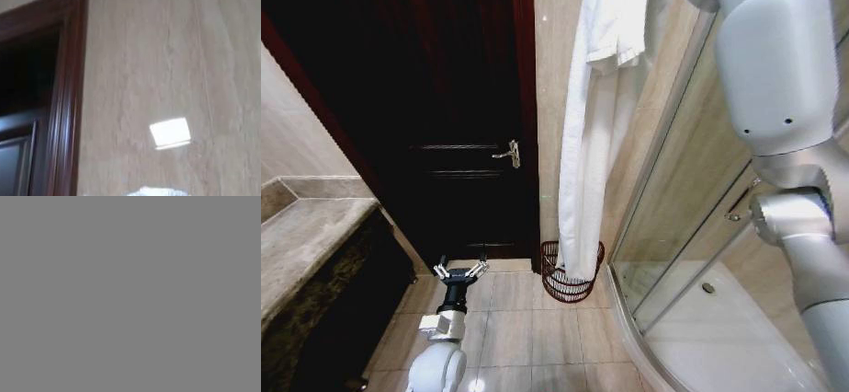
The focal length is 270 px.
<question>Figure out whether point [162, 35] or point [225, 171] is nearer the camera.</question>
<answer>Point [225, 171]</answer>
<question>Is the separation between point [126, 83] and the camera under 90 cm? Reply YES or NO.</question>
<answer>YES</answer>
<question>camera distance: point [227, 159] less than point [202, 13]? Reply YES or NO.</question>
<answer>YES</answer>
